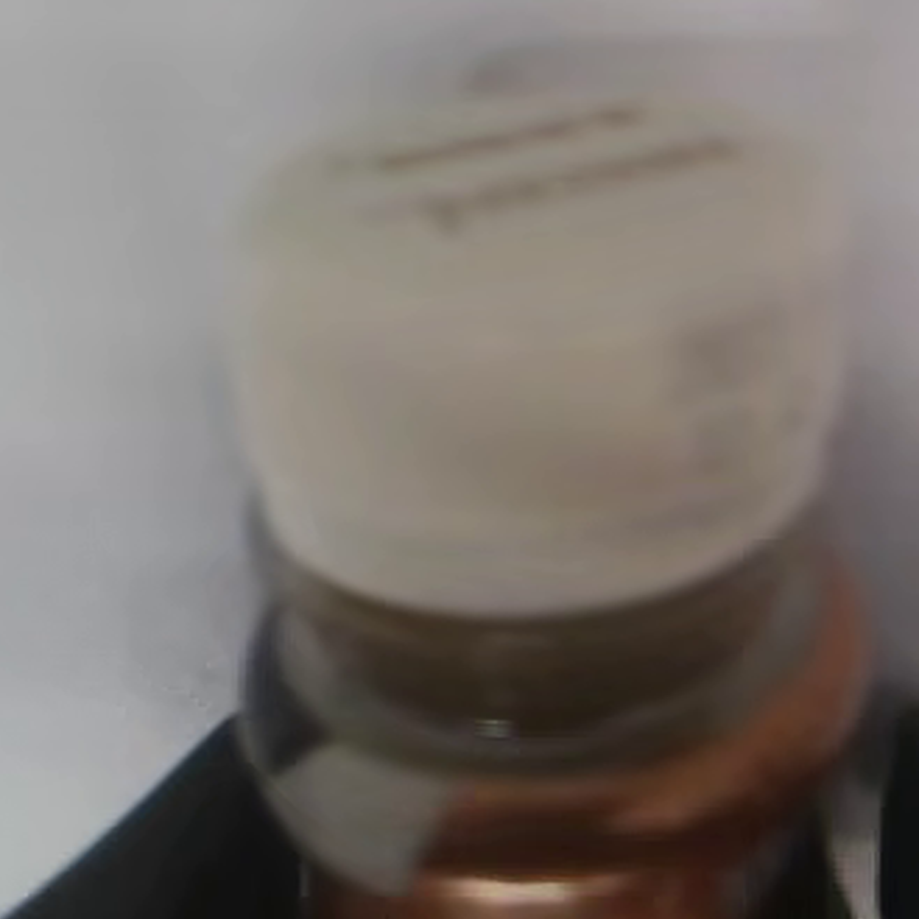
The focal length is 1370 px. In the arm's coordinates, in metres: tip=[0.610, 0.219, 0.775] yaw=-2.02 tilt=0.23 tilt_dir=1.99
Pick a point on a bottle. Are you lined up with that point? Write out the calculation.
Bottle: at (540, 886)
Going straight down, the gripper lands at: (604, 752)
Offset right in the image ≈ 0.000 m
Offset up in the image ≈ 0.025 m (as if seen from straight overhead; perspective puts the point's pixel below the landing spot)
Image right, in the arm's axes = (cos(yaw), sin(yaw)) = (cos(-2.02), sin(-2.02)) = (-0.434, -0.901)
Image up, in the arm's axes = (-sin(yaw), cos(yaw)) = (0.901, -0.434)
Move = offset right × image right + offset up × image up = 0.000 × (-0.434, -0.901) + 0.025 × (0.901, -0.434) = (0.023, -0.011) m
Target = tip + move = (0.610, 0.219) + (0.023, -0.011) = (0.633, 0.208) m
Length of the move = √(0.023² + (-0.011)²) = 0.025 m
Lined up (within 0.02 m)? 0.025 ≥ 0.02, so no
